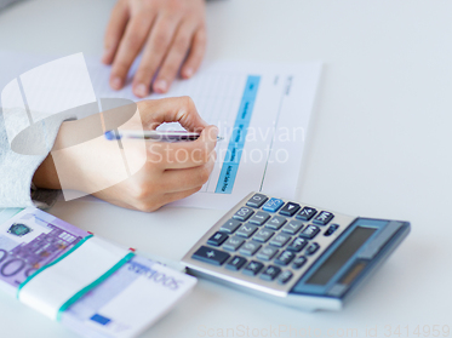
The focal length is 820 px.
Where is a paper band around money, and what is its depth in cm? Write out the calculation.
Location: (72, 275)
Opposite edges: (24, 303), (121, 247)
Size in the image = √((121 - 24)² + (303 - 247)²) = 112 px
Physical size ≈ 8.2 cm
Distance = focal length × physical size / size in the image = 820 × 8.2 / 112 = 60.0 cm
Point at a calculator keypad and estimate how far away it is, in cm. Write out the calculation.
Location: (267, 239)
Opposite edges: (192, 256), (337, 224)
Size in the image = √((337 - 192)² + (256 - 224)²) = 148 px
Physical size ≈ 11.2 cm
Distance = focal length × physical size / size in the image = 820 × 11.2 / 148 = 62.1 cm
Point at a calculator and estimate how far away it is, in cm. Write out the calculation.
Location: (295, 251)
Opposite edges: (190, 251), (392, 251)
Size in the image = 392 - 190 = 202 px
Physical size ≈ 14.8 cm
Distance = focal length × physical size / size in the image = 820 × 14.8 / 202 = 60.1 cm
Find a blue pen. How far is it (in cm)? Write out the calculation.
Location: (155, 135)
Opposite edges: (106, 133), (222, 137)
Size in the image = √((222 - 106)² + (137 - 133)²) = 116 px
Physical size ≈ 10.0 cm
Distance = focal length × physical size / size in the image = 820 × 10.0 / 116 = 70.7 cm
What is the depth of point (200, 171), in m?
0.689
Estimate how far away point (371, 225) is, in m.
0.611
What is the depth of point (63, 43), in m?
0.981
